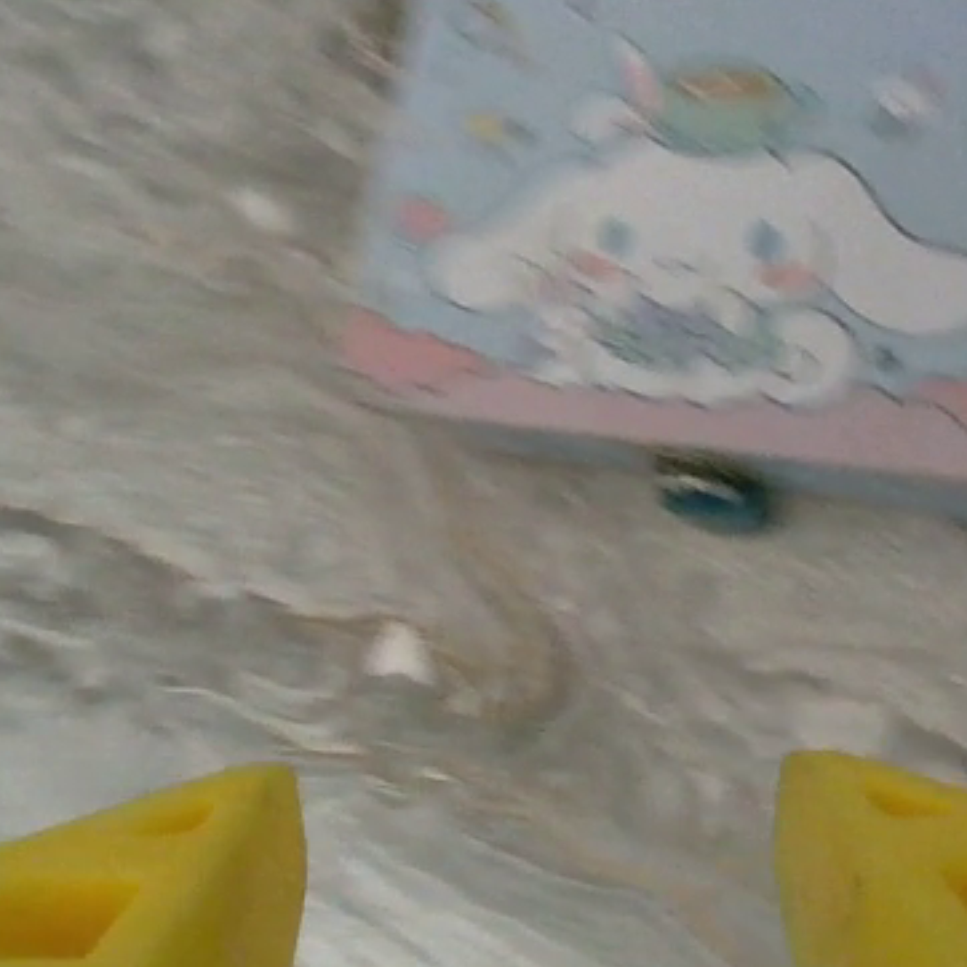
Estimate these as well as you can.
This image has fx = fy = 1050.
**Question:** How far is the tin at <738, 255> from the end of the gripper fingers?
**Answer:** about 15.4cm

